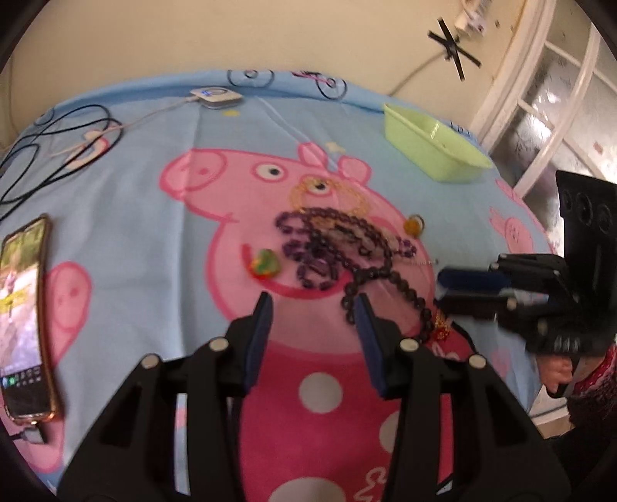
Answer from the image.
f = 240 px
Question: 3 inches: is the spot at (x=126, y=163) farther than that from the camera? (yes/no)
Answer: yes

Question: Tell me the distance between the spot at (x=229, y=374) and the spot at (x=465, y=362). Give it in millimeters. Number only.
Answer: 81

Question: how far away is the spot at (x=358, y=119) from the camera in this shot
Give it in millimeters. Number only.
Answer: 370

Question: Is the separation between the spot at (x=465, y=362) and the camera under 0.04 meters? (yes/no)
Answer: no

